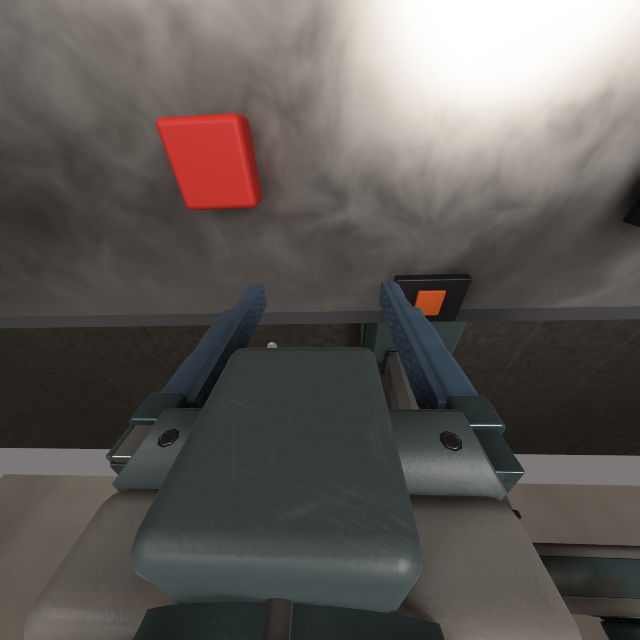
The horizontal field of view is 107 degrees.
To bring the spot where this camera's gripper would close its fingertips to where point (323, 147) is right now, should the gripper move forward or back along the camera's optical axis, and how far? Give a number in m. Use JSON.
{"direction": "forward", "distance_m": 0.023}

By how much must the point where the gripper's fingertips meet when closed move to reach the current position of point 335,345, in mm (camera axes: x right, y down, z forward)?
(100, 185, 1379)

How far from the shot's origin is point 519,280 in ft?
0.86

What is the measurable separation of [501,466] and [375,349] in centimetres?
115.9

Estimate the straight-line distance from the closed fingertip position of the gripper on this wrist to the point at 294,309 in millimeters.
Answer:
134

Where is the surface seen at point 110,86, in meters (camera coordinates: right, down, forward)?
(-0.152, -0.169, 0.172)

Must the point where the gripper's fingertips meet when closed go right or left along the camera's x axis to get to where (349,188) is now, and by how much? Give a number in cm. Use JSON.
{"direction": "right", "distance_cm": 2.5}

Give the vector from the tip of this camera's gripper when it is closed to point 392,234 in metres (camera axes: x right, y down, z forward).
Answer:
(0.070, -0.066, 0.066)

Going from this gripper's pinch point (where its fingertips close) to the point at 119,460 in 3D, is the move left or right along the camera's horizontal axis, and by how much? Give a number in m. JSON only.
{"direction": "left", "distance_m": 0.055}

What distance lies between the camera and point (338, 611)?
0.03m

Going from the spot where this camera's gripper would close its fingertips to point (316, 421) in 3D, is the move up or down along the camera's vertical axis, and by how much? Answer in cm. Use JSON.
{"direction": "down", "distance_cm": 3.4}

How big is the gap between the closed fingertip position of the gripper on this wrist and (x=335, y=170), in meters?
0.11

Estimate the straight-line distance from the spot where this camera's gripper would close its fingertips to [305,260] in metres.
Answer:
0.10

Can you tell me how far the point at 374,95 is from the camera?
6.73 inches

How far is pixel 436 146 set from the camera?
189 millimetres

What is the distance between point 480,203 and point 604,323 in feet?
6.23

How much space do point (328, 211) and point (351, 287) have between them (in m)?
0.09

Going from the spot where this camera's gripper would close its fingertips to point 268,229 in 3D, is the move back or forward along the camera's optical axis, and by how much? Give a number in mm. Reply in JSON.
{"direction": "forward", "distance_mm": 67}

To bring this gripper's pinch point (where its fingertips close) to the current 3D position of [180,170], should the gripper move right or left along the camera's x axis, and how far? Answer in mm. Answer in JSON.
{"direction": "left", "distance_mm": 106}

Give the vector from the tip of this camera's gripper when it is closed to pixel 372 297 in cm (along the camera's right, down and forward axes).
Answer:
(6.1, -0.8, 11.5)
